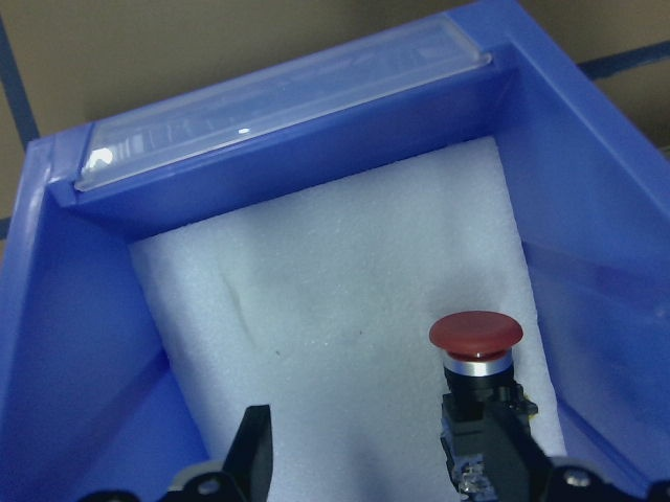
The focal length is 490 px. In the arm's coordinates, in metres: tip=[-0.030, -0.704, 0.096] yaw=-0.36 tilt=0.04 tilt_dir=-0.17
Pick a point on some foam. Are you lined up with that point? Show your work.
Foam: pixel (296, 302)
Going straight down, the gripper lands at: (359, 357)
Gap right in the image: about -0.029 m
Gap up in the image: about 0.028 m
Image right, in the arm's axes = (cos(yaw), sin(yaw)) = (cos(-0.36), sin(-0.36)) = (0.936, -0.352)
Image up, in the arm's axes = (-sin(yaw), cos(yaw)) = (0.352, 0.936)
Move = gap right * image right + gap up * image up = -0.029 * (0.936, -0.352) + 0.028 * (0.352, 0.936) = (-0.017, 0.036) m
Goal = tip + move = (-0.030, -0.704) + (-0.017, 0.036) = (-0.047, -0.668) m
Distance to move = sqrt((-0.017)^2 + 0.036^2) = 0.040 m
Lined up (within 0.02 m)? 0.040 >= 0.02, so no
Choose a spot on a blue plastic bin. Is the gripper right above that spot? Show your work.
Blue plastic bin: pixel (94, 413)
Going straight down, the gripper lands at: (359, 357)
Gap right in the image: about -0.098 m
Gap up in the image: about 0.002 m
Image right, in the arm's axes = (cos(yaw), sin(yaw)) = (cos(-0.36), sin(-0.36)) = (0.936, -0.352)
Image up, in the arm's axes = (-sin(yaw), cos(yaw)) = (0.352, 0.936)
Move = gap right * image right + gap up * image up = -0.098 * (0.936, -0.352) + 0.002 * (0.352, 0.936) = (-0.091, 0.036) m
Goal = tip + move = (-0.030, -0.704) + (-0.091, 0.036) = (-0.121, -0.668) m
Distance to move = sqrt((-0.091)^2 + 0.036^2) = 0.098 m
Lined up (within 0.02 m)? 0.098 >= 0.02, so no
